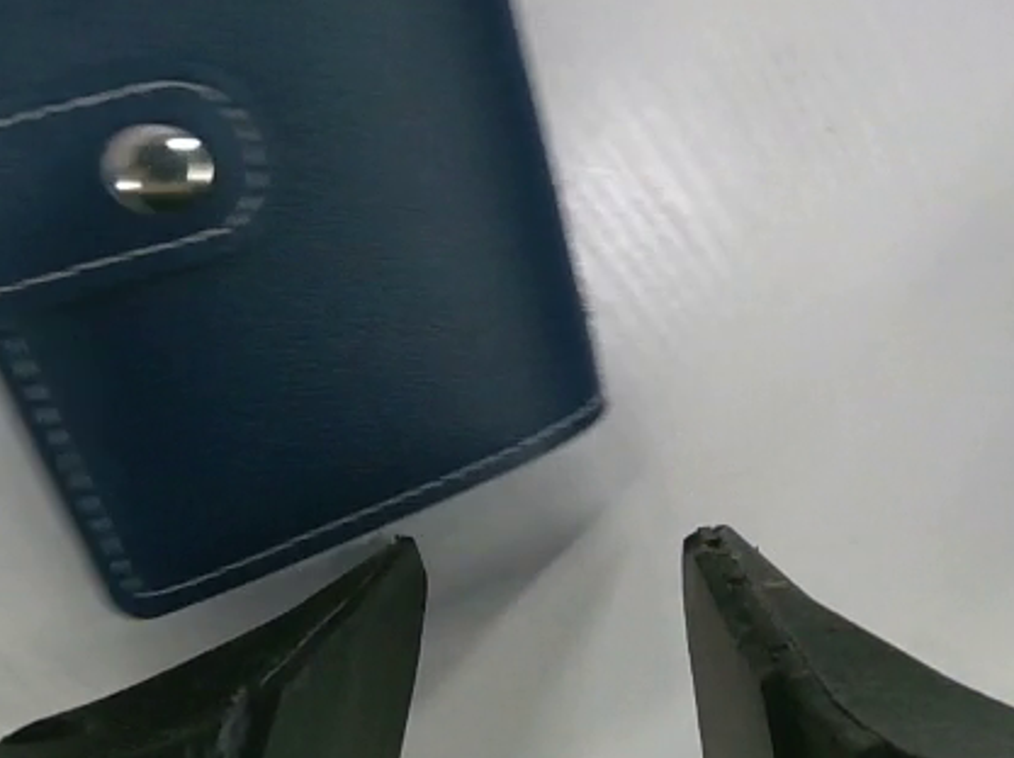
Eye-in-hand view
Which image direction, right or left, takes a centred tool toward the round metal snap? Left.
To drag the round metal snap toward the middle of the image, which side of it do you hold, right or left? Right.
